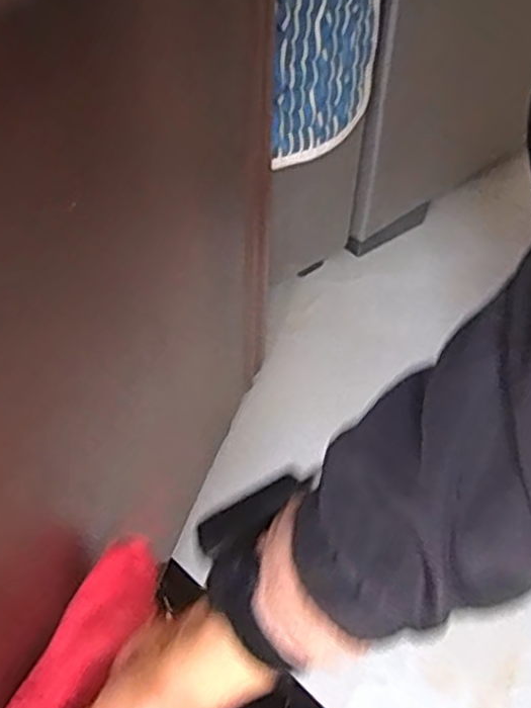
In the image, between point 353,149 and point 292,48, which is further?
point 353,149

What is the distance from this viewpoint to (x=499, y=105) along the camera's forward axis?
3.303 feet

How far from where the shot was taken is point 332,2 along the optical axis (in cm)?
67.8

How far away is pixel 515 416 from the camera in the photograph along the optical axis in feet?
0.766

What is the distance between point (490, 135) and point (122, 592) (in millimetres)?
887

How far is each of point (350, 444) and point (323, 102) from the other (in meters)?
0.536

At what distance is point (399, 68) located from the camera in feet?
2.719

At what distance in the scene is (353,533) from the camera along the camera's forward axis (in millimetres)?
268

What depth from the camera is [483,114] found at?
100.0 cm

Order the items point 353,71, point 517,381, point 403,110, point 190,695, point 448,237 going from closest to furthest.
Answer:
1. point 517,381
2. point 190,695
3. point 353,71
4. point 403,110
5. point 448,237

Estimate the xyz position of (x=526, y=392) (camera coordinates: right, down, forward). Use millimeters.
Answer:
(83, 13, 229)

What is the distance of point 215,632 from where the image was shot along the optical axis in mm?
313

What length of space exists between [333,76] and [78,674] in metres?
0.598

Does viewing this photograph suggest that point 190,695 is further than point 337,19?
No

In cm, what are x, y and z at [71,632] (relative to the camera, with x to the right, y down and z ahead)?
(-11.1, 16.0, 38.6)

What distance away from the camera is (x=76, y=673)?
36.5cm

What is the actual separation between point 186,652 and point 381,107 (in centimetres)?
69.7

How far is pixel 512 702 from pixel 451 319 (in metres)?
0.495

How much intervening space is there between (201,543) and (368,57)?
580 mm

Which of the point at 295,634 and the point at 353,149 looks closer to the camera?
the point at 295,634

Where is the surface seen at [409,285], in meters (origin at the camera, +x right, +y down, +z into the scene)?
(0.197, -0.092, 1.000)

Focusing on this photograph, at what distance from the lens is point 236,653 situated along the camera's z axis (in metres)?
0.305

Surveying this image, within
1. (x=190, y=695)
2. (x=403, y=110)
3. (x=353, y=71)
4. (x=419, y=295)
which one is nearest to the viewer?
(x=190, y=695)
